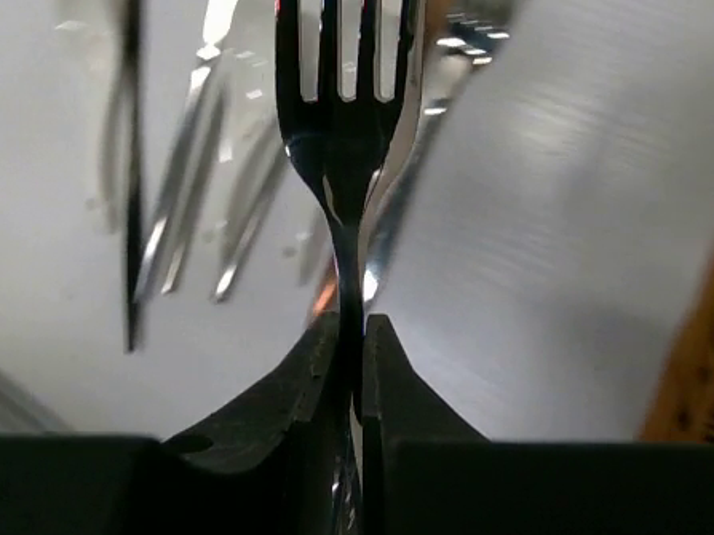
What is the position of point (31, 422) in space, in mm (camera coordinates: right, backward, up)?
(-211, -413, -100)

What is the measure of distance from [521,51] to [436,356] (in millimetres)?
132

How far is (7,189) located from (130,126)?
0.115 m

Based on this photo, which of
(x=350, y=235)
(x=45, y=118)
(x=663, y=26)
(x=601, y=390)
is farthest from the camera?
(x=45, y=118)

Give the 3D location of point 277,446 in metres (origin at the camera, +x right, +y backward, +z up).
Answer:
(-0.009, -0.074, -0.021)

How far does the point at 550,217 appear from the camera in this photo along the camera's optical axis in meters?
0.246

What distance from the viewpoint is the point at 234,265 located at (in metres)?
0.321

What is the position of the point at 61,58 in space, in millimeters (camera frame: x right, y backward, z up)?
(-171, -362, 121)

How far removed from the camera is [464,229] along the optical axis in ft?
0.863

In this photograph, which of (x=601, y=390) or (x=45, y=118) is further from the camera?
(x=45, y=118)

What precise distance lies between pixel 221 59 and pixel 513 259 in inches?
6.84

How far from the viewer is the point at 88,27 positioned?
34.9 cm

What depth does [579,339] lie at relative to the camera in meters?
0.247

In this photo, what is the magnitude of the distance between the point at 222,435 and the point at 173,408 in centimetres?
29.4

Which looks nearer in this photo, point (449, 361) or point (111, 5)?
point (449, 361)

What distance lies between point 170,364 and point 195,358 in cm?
1.9

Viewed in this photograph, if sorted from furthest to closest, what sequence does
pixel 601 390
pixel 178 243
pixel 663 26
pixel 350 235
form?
pixel 178 243 > pixel 601 390 > pixel 663 26 > pixel 350 235

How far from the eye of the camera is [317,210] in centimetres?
29.2

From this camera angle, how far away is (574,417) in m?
0.252

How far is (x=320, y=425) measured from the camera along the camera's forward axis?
0.289 ft

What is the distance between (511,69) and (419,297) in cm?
10.3

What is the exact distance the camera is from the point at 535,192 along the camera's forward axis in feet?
0.811

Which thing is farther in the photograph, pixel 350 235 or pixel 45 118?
pixel 45 118
